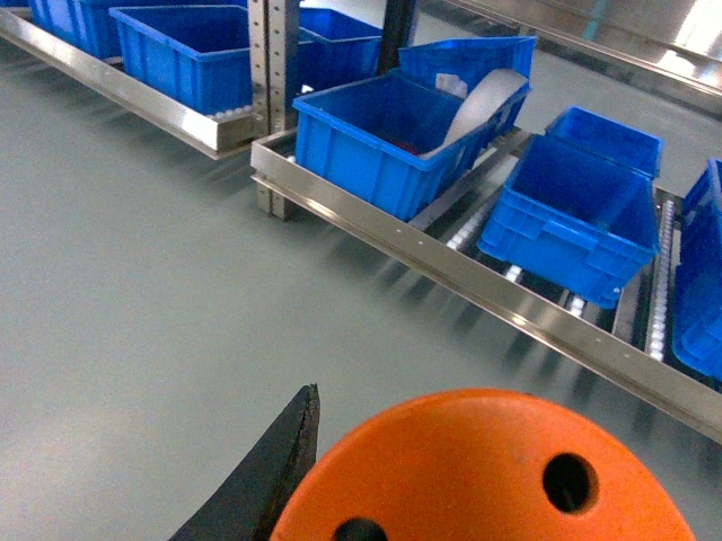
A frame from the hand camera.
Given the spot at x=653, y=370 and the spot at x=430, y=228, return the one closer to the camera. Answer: spot at x=653, y=370
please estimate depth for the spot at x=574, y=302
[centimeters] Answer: 96.5
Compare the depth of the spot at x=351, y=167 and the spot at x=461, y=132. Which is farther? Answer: spot at x=461, y=132
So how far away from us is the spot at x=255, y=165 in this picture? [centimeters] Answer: 112.5
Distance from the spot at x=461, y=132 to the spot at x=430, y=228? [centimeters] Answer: 32.9
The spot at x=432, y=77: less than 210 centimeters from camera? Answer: yes
